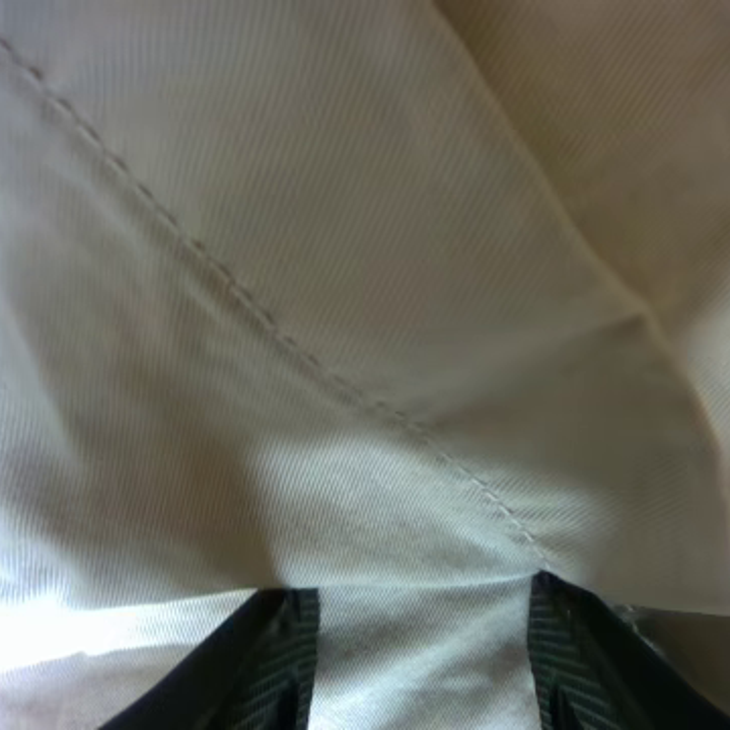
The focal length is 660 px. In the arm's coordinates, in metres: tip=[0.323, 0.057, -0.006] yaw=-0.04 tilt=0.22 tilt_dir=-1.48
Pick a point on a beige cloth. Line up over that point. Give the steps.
Beige cloth: at (299, 293)
Going straight down, the gripper lands at: (420, 603)
Offset right in the picture ≈ -0.011 m
Offset up in the picture ≈ 0.052 m
Picture right, in the arm's axes = (cos(yaw), sin(yaw)) = (cos(-0.04), sin(-0.04)) = (0.999, -0.040)
Picture up, in the arm's axes = (-sin(yaw), cos(yaw)) = (0.040, 0.999)
Move = offset right × picture right + offset up × picture up = -0.011 × (0.999, -0.040) + 0.052 × (0.040, 0.999) = (-0.009, 0.052) m
New position = tip + move = (0.323, 0.057) + (-0.009, 0.052) = (0.314, 0.109) m
Distance to move = √((-0.009)² + 0.052²) = 0.053 m
Lined up before moving (within 0.02 m)? 0.053 ≥ 0.02, so no
